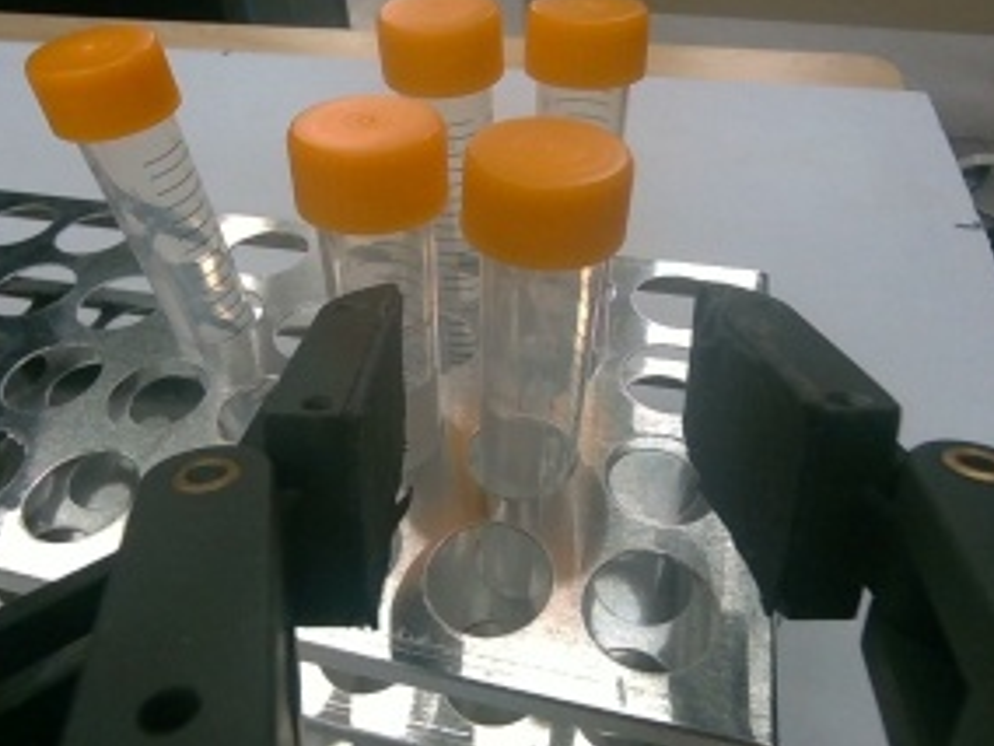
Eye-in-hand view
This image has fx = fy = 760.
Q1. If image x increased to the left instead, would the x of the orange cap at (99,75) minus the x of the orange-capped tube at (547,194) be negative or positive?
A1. positive

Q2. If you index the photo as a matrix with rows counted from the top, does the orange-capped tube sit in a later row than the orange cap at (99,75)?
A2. yes

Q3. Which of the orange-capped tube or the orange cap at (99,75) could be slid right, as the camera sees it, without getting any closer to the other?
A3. the orange-capped tube

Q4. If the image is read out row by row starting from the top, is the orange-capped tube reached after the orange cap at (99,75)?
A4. yes

